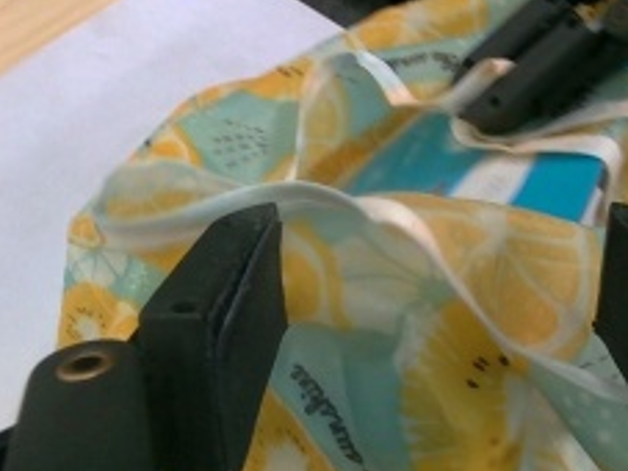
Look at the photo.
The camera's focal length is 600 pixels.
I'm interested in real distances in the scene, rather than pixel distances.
distance from point 1,281 to point 195,78?
Answer:
18 centimeters
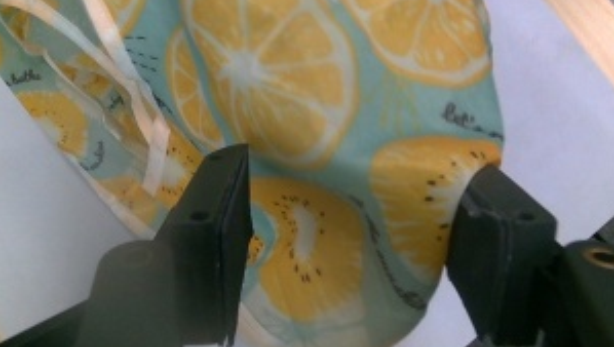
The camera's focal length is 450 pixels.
distance from point 440,230 to point 438,91?
Answer:
3 centimeters
